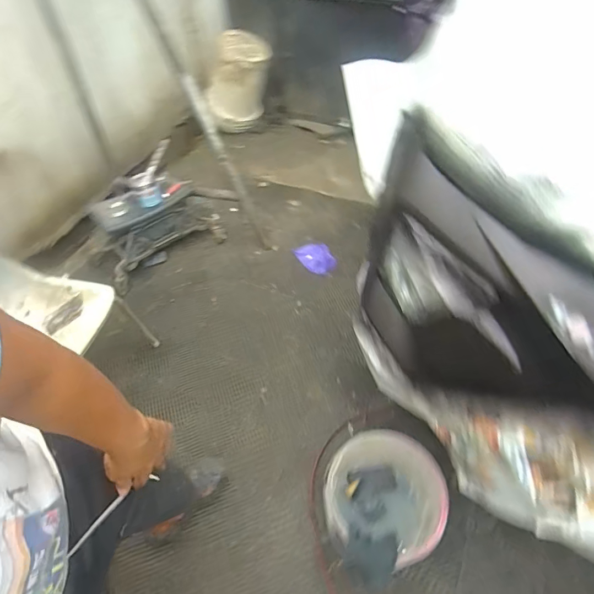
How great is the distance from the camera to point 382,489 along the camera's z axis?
116.4 centimetres

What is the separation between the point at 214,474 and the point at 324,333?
2.258 feet

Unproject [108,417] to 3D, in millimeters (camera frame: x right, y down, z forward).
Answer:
(-213, 136, 438)

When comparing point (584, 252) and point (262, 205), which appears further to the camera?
point (262, 205)

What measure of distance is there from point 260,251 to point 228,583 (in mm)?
1371

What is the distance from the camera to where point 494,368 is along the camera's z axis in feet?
2.658

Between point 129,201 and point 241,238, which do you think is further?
point 241,238

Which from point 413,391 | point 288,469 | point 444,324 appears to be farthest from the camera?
point 288,469

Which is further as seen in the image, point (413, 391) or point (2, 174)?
point (2, 174)

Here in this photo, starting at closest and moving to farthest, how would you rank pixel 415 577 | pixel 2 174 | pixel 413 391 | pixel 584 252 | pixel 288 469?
1. pixel 584 252
2. pixel 413 391
3. pixel 415 577
4. pixel 288 469
5. pixel 2 174

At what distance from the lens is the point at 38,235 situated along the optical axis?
2.023 m

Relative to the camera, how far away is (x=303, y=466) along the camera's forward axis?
4.392 ft

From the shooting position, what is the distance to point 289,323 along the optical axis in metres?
1.723

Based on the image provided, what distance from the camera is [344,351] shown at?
61.57 inches

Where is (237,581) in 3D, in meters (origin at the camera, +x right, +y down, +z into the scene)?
(-0.175, 0.839, 1.143)

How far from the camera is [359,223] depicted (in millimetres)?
2025

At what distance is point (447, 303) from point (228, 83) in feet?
7.654

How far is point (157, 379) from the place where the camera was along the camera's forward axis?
1541 millimetres

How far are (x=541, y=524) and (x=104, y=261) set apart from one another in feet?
6.427

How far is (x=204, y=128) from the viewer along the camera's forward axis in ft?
5.378

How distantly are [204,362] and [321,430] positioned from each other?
0.563m

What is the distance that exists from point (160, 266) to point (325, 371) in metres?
1.008

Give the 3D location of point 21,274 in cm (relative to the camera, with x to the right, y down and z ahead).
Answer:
(-95.9, -7.8, 135.2)
